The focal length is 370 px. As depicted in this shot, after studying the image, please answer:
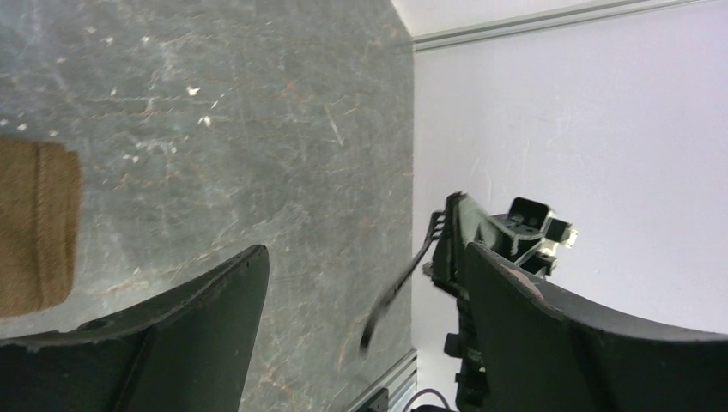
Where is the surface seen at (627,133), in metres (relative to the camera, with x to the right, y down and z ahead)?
(0.500, -0.143, 0.713)

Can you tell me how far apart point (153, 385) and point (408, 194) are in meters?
0.75

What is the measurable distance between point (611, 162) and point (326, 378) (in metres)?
0.66

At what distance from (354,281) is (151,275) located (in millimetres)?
332

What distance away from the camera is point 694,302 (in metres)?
0.65

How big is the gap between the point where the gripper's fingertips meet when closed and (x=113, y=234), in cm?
18.1

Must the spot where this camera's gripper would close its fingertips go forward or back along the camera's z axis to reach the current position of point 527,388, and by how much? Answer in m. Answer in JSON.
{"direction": "back", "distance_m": 0.057}

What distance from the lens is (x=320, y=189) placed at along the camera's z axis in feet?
1.54

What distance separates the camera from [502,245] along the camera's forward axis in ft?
1.08

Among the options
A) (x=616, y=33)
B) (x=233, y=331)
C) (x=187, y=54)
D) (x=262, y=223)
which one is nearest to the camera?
(x=233, y=331)

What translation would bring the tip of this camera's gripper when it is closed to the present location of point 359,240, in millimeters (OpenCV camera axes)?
(-15, 33, 425)

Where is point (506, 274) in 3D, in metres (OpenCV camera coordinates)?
(0.040, 0.020, 0.108)

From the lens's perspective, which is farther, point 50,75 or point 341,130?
point 341,130

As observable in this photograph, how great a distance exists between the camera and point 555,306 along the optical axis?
8.4 cm

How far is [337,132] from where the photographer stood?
51.1cm

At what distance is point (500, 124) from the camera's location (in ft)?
2.65

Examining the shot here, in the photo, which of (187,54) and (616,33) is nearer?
(187,54)

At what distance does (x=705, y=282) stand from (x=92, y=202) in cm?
88.1

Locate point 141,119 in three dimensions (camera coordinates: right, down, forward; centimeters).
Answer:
(-15.6, -6.0, 25.1)

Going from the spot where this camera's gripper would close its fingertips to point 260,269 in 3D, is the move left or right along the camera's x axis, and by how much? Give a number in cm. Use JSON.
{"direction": "left", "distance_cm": 3.9}

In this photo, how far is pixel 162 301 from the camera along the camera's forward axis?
90 mm

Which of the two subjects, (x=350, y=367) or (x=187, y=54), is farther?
(x=350, y=367)

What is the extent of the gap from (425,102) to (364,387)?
0.62 meters

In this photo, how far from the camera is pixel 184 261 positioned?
281mm

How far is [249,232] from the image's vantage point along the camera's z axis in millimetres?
348

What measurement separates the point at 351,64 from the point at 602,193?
543 millimetres

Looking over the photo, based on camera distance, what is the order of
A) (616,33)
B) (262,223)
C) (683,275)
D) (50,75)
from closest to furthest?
(50,75) → (262,223) → (683,275) → (616,33)
